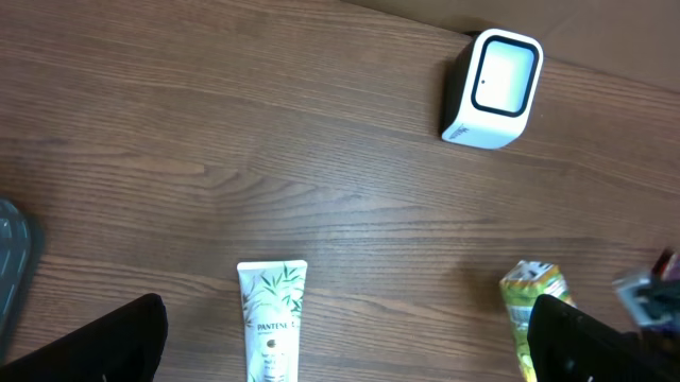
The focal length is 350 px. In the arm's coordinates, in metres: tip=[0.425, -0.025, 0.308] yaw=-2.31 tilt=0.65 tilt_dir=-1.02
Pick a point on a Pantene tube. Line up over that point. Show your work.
Pantene tube: pixel (272, 279)
Where the gripper would land: (284, 263)
Gap right in the picture ≈ -0.013 m
Gap up in the picture ≈ -0.017 m
Picture right, in the arm's axes = (cos(yaw), sin(yaw)) = (cos(-2.31), sin(-2.31)) = (-0.674, -0.739)
Picture up, in the arm's axes = (-sin(yaw), cos(yaw)) = (0.739, -0.674)
Move = gap right × picture right + gap up × picture up = -0.013 × (-0.674, -0.739) + (-0.017) × (0.739, -0.674) = (-0.004, 0.021) m
New position = tip + move = (0.425, -0.025) + (-0.004, 0.021) = (0.421, -0.004) m
Distance to move = √((-0.004)² + 0.021²) = 0.021 m
Lined up before the move (within 0.02 m)? 0.021 ≥ 0.02, so no
